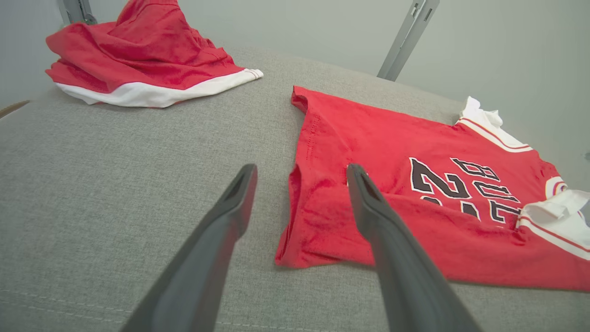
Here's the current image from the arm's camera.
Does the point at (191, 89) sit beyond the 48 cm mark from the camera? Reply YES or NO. NO
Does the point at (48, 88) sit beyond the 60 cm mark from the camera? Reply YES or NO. NO
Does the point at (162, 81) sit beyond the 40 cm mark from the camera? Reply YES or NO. NO
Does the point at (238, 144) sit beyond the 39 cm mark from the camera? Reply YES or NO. NO
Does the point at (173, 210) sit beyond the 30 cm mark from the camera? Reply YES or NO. NO
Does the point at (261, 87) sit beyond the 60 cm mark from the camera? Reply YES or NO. NO
